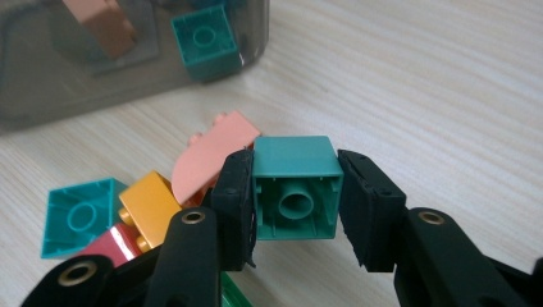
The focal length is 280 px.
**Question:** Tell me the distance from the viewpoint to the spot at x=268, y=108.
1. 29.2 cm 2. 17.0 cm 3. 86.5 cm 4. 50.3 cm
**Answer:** 2

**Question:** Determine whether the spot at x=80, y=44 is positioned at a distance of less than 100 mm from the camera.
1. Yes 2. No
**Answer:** 2

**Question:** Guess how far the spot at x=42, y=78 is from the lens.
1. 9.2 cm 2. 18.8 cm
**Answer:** 2

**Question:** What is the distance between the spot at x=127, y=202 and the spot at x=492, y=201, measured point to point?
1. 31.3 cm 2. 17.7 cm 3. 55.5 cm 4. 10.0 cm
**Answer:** 2

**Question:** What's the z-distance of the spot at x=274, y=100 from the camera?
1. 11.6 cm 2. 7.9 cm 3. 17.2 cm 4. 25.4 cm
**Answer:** 3

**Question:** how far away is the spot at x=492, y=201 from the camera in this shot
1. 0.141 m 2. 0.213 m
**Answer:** 1

